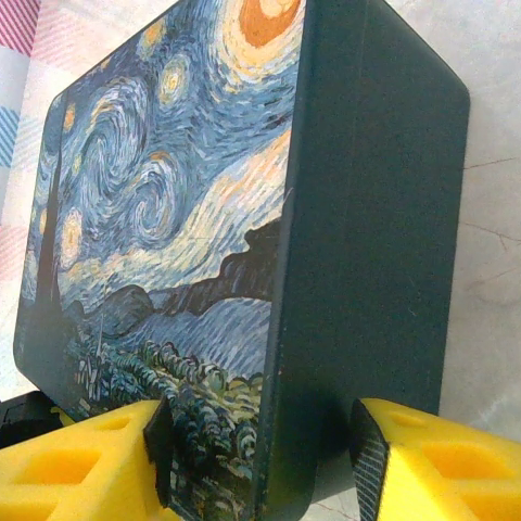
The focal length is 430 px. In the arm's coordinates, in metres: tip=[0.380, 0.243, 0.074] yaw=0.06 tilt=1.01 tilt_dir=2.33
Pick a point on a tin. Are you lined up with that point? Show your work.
Tin: pixel (182, 217)
Going straight down, the gripper lands at: (259, 422)
Error right in the picture ≈ -0.011 m
Error up in the picture ≈ 0.047 m
Picture right, in the arm's axes = (cos(yaw), sin(yaw)) = (cos(0.06), sin(0.06)) = (0.998, 0.060)
Picture up, in the arm's axes = (-sin(yaw), cos(yaw)) = (-0.060, 0.998)
Move = error right × picture right + error up × picture up = -0.011 × (0.998, 0.060) + 0.047 × (-0.060, 0.998) = (-0.014, 0.046) m
New position = tip + move = (0.380, 0.243) + (-0.014, 0.046) = (0.366, 0.289) m
Length of the move = √((-0.014)² + 0.046²) = 0.048 m
Lined up (within 0.02 m)? 0.048 ≥ 0.02, so no
